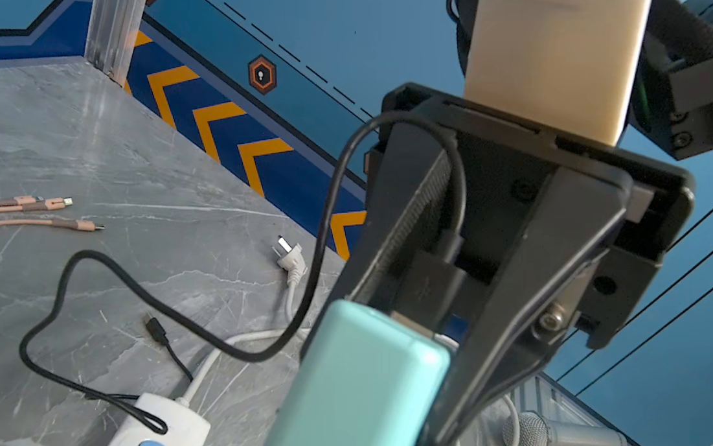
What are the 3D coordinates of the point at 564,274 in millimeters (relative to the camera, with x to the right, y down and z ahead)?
(52, 12, 107)

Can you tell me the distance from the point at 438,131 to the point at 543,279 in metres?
0.052

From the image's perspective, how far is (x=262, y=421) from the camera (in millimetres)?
354

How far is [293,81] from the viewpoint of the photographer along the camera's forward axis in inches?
23.90

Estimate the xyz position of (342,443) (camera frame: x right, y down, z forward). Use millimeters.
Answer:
(-3, 40, 81)

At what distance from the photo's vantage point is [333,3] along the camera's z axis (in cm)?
55.9

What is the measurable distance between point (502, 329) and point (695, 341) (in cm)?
62.7

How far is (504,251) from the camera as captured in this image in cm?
14.5

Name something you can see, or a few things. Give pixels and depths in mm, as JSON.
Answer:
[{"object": "teal plug", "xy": [344, 435], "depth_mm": 82}]

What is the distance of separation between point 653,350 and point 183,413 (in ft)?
1.964

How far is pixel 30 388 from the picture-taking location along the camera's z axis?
28.4cm

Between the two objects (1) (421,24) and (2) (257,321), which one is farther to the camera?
(1) (421,24)

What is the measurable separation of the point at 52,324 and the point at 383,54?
0.440m

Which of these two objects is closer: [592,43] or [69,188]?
[592,43]

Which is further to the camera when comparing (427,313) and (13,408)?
(13,408)

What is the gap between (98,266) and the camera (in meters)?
0.381

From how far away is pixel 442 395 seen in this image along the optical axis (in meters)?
0.092

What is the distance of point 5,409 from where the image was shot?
10.56 inches
